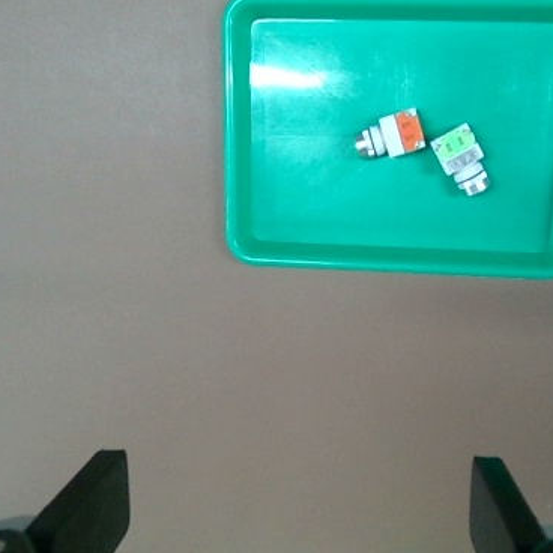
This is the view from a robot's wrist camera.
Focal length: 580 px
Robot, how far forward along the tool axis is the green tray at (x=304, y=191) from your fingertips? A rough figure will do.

17 inches

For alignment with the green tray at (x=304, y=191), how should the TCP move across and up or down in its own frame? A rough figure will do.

1 inch left / 4 inches up

